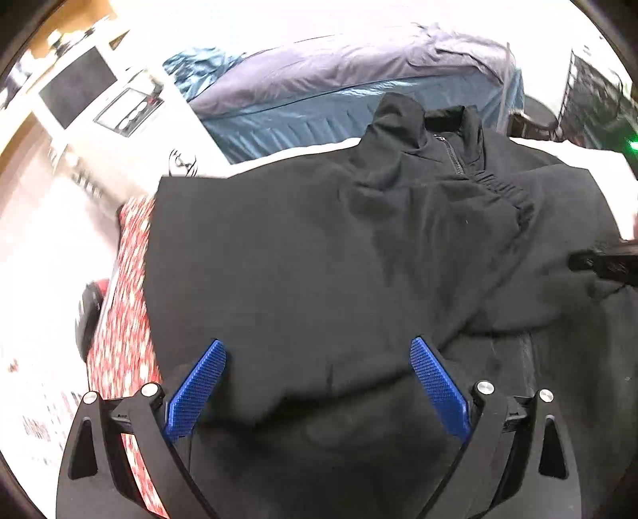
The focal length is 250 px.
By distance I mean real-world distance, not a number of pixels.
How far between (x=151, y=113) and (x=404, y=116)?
783 mm

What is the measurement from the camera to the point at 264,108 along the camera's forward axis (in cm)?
88.4

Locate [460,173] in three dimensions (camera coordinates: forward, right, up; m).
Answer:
(0.264, 0.185, 0.124)

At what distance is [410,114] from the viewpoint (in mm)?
281

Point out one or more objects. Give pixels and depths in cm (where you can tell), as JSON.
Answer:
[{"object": "black wire rack", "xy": [598, 104]}, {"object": "red patterned cloth", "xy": [127, 311], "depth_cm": 21.1}, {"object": "large black zip jacket", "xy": [359, 260], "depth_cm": 22.1}]

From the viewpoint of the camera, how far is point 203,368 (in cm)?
9.2

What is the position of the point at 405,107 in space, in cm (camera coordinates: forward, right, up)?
(28.2, 12.6, 23.3)

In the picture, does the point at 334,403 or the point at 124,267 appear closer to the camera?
the point at 334,403

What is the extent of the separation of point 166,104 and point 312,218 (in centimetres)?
81.3

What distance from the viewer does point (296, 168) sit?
0.881 ft

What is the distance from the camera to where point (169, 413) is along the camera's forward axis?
0.060 metres

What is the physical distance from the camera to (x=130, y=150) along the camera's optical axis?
21.00 inches

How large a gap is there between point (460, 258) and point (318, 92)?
866 millimetres

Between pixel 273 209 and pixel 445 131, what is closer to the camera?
pixel 273 209

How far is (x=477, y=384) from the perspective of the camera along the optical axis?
0.226ft

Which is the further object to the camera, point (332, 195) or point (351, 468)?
point (332, 195)

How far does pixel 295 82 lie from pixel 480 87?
26.55 inches

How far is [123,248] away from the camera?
259mm
